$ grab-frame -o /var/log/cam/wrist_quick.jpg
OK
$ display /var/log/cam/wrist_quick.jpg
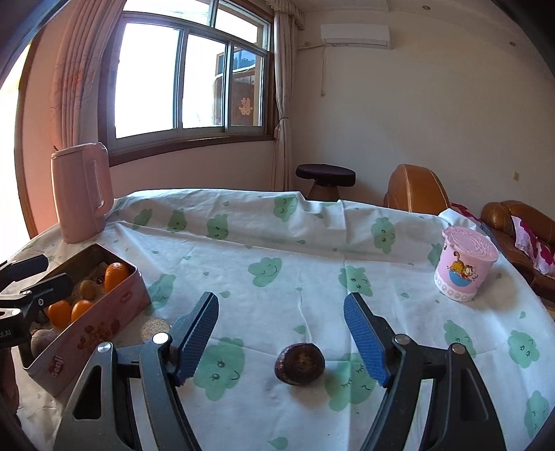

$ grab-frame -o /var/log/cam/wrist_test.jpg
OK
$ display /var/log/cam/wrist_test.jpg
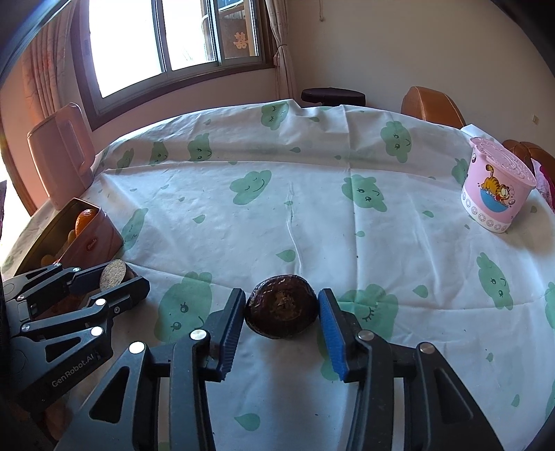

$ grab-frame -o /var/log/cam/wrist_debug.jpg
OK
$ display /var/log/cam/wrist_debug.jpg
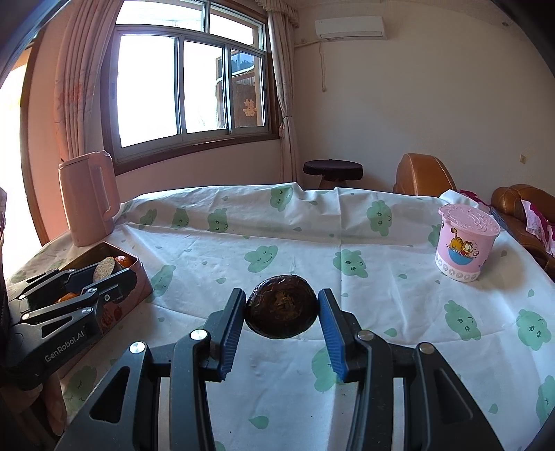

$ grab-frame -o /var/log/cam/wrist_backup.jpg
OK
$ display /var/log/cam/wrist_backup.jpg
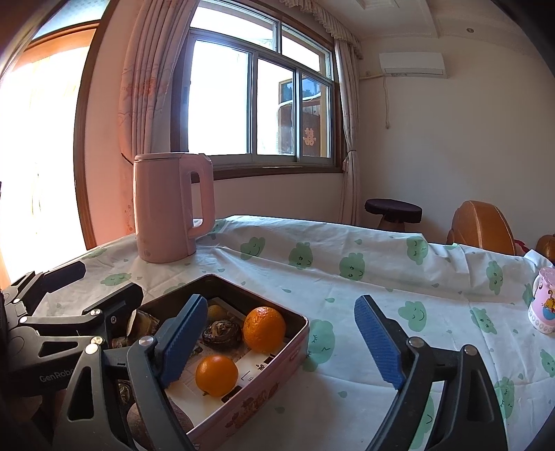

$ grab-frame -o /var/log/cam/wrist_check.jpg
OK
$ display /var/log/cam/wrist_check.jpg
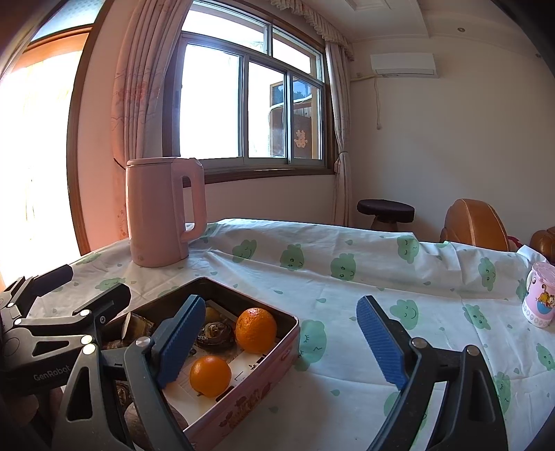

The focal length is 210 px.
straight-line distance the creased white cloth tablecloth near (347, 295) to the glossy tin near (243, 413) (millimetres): 221
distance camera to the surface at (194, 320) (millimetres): 88
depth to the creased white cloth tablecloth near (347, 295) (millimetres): 296
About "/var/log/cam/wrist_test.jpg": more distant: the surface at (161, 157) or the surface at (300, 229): surface at (161, 157)
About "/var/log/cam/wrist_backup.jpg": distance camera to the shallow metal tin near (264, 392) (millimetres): 133
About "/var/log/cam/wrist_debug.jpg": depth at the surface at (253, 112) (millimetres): 1966
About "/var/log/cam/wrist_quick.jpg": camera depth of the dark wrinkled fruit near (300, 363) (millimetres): 149
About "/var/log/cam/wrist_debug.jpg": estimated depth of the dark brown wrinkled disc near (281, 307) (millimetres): 112
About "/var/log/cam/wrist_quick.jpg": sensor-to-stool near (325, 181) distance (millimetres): 1934
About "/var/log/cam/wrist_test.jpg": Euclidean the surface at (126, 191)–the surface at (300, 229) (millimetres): 273
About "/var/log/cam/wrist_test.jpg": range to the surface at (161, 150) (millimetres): 309
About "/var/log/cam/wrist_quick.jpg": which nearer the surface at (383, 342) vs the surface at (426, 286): surface at (383, 342)
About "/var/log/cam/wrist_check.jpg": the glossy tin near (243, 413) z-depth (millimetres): 123
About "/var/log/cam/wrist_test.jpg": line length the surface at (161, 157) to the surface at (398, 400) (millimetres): 430
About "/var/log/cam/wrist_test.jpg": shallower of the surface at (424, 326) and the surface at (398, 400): surface at (398, 400)
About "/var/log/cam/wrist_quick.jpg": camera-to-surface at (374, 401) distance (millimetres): 127
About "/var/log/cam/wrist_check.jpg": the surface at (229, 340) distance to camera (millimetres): 200
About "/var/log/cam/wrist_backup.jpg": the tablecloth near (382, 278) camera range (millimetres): 313
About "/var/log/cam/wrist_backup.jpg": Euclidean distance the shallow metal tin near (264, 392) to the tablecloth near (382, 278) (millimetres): 259
